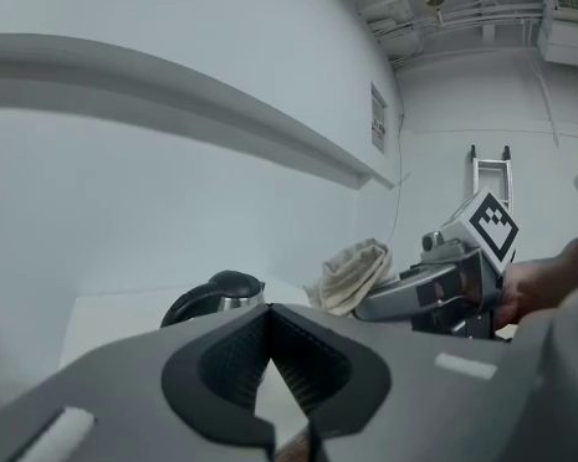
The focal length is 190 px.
Depth estimate for the spot at pixel <123, 160>, please. [inches] Roughly is fine.
Around 16 inches
Depth estimate for the spot at pixel <244, 179>, please. [inches] Roughly is fine.
Around 29 inches
Depth estimate for the spot at pixel <108, 258>, please. [inches] Roughly is fine.
Around 17 inches
